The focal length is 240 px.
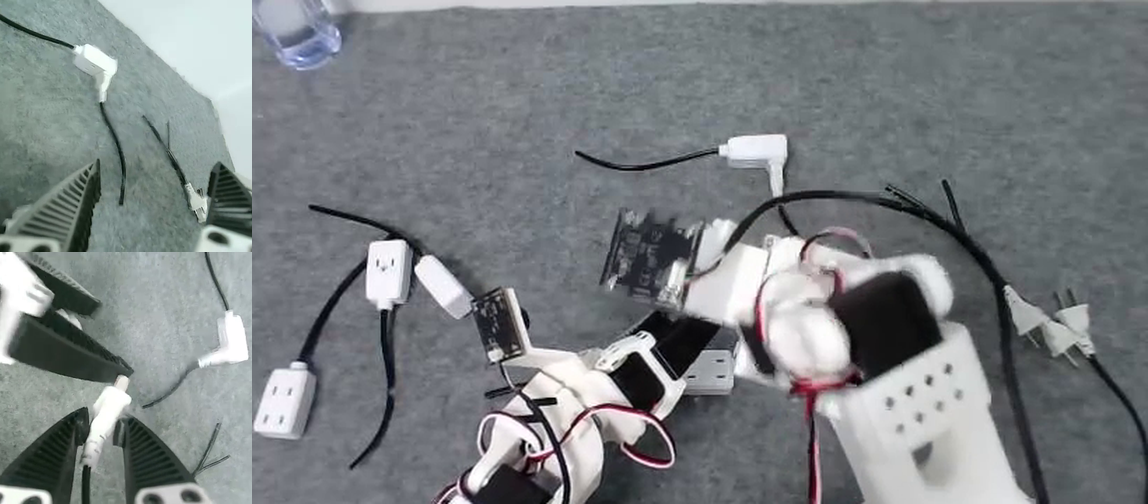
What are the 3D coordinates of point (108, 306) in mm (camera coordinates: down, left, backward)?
(-78, 19, -258)

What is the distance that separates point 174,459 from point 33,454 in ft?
0.173

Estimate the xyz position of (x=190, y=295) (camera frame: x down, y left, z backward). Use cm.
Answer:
(-9.9, -7.8, -29.0)

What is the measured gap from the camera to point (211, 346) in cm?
31.4

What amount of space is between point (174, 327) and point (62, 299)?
169 mm

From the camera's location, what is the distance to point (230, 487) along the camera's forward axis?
0.381 m

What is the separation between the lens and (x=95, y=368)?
4.68 inches

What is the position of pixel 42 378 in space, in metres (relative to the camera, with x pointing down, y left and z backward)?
(0.000, 0.089, -0.250)

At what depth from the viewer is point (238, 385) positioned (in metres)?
0.343

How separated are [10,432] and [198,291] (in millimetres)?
270

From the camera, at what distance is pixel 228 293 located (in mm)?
307

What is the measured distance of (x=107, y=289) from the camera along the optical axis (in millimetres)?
254

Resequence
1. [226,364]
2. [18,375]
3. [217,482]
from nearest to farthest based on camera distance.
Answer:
1. [18,375]
2. [226,364]
3. [217,482]

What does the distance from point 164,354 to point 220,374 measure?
0.304 feet

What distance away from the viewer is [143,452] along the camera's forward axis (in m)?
0.095

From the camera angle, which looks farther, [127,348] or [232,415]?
[232,415]

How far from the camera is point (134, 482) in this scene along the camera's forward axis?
8.1 cm

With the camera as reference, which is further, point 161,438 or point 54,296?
point 161,438

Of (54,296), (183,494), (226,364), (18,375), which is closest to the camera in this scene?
(183,494)

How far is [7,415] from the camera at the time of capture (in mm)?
245

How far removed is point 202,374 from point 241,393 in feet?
0.245

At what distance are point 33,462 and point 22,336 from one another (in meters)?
0.047

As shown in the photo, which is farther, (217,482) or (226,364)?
(217,482)
